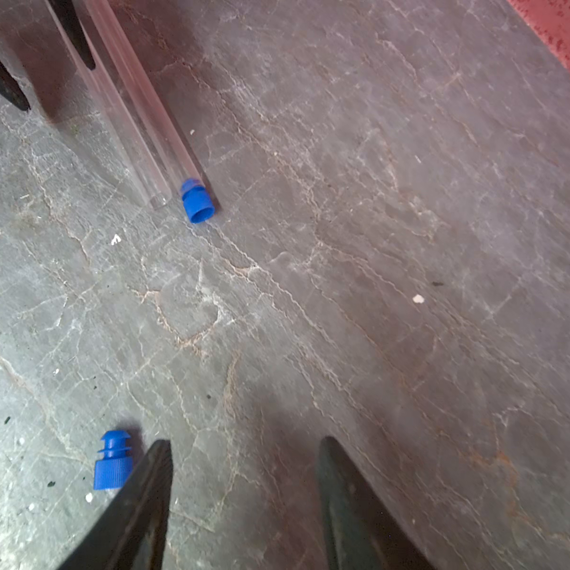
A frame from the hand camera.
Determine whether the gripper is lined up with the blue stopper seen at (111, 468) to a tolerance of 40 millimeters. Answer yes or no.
No

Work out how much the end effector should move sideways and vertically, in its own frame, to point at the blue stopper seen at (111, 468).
55 millimeters left, then 36 millimeters down

